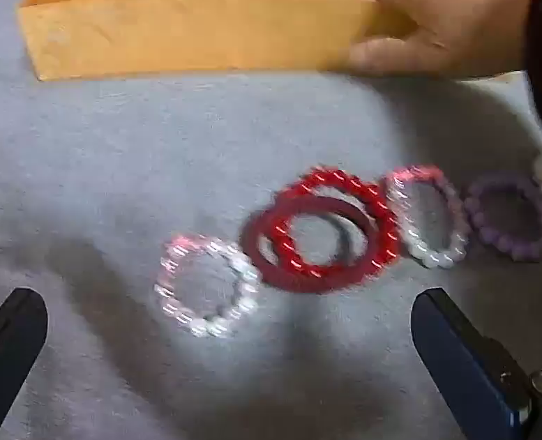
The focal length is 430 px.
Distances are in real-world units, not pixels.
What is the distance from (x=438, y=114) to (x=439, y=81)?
41 mm

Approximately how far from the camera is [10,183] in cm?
21.5

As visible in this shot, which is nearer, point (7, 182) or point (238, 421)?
point (238, 421)

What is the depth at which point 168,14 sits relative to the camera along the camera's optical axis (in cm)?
23.6

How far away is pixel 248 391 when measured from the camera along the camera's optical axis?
16.3 cm

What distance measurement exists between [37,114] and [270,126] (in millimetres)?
156

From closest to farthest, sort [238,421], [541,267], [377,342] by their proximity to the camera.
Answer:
[238,421]
[377,342]
[541,267]

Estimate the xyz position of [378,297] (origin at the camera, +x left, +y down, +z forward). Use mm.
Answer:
(-49, 35, 188)

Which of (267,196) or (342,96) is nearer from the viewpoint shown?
(267,196)

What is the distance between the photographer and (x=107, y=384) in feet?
0.522

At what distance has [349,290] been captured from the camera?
190 millimetres

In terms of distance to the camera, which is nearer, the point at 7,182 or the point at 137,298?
the point at 137,298

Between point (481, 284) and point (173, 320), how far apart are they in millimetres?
146

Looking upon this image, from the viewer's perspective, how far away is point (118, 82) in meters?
0.270

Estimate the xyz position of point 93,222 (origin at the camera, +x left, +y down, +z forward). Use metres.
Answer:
(0.090, 0.003, 0.205)

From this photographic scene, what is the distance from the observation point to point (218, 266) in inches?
7.65

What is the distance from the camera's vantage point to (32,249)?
193 mm

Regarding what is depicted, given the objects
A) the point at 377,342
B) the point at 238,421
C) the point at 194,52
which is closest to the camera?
the point at 238,421

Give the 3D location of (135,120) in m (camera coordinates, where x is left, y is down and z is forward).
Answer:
(0.083, -0.060, 0.249)

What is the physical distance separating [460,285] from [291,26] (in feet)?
0.593

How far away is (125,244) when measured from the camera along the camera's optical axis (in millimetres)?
199

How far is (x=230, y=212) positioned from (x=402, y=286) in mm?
91

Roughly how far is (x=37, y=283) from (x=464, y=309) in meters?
0.201
